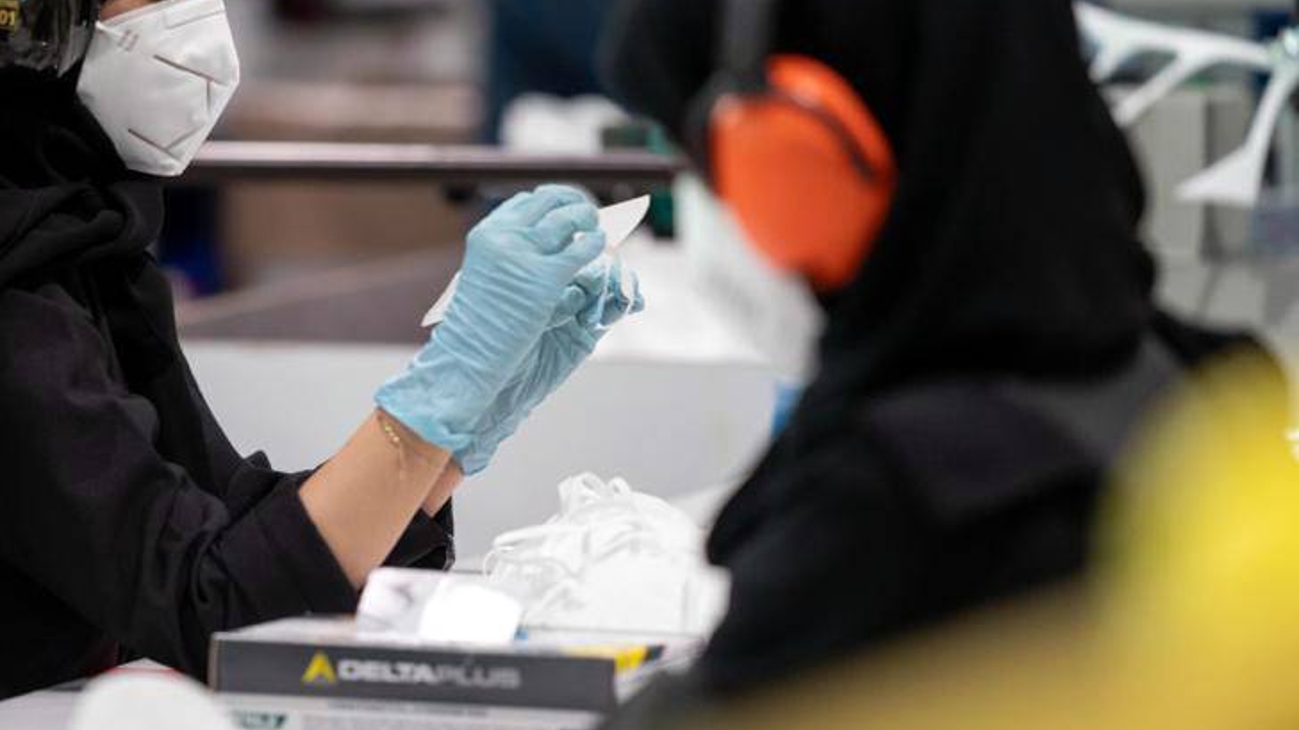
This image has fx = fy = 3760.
Say the depth of the cardboard box at (420,696). Answer: 6.4 ft
Camera-to-blue latex glove at (495,311) range? Answer: 7.1 ft
